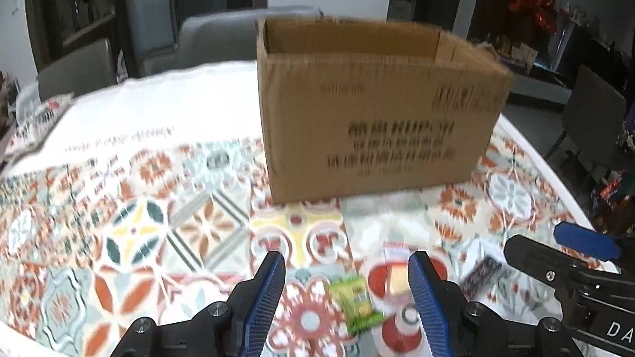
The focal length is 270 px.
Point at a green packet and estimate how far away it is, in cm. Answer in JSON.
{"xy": [350, 293], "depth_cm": 21.3}
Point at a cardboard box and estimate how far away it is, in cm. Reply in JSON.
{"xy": [368, 106], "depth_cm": 20.4}
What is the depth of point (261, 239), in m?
0.24
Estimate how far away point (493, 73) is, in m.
0.20
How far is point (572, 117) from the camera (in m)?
1.09
